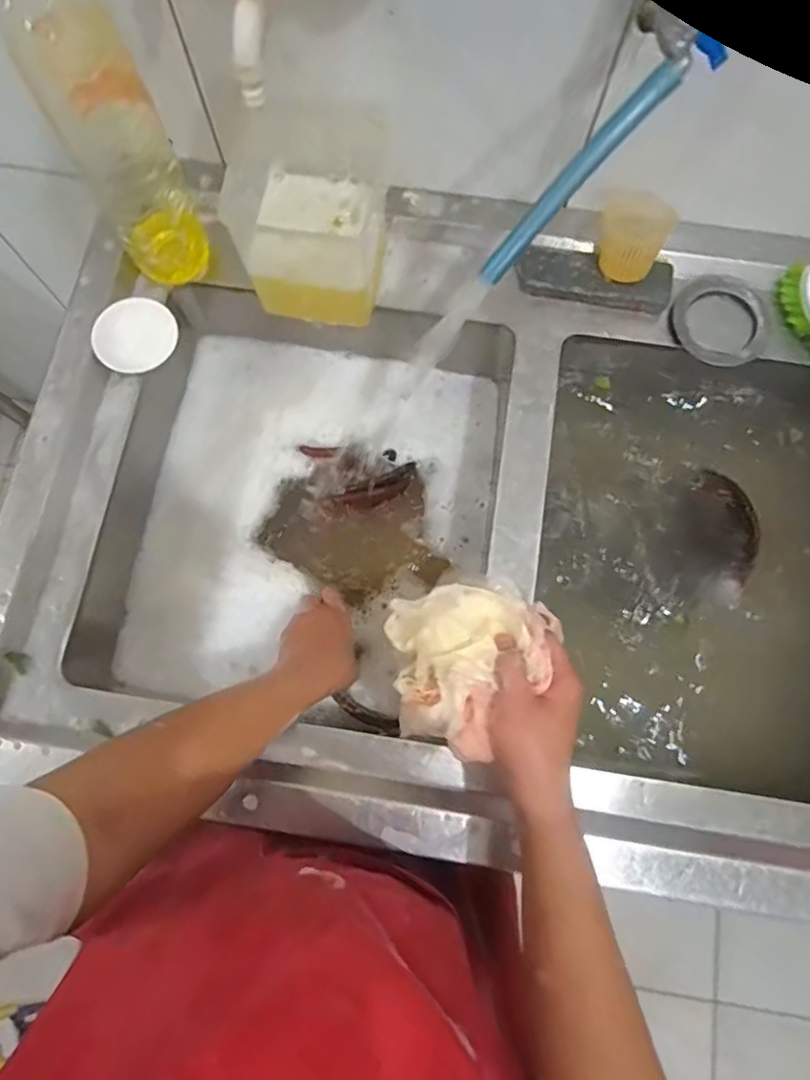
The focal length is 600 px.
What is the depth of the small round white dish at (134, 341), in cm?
65.6
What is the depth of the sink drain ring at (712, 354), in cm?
66.2
